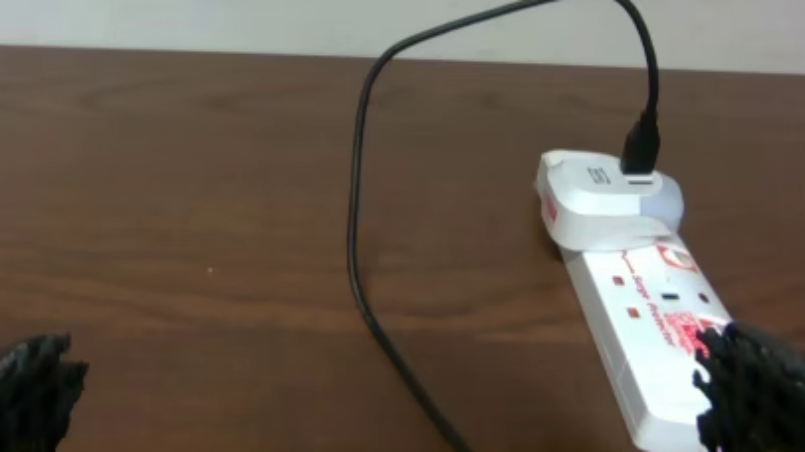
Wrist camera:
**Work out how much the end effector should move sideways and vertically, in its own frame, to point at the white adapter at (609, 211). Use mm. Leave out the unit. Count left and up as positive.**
-122, -93

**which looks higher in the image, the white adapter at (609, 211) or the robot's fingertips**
the white adapter at (609, 211)

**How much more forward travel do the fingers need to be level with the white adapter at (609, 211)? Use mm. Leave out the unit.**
221

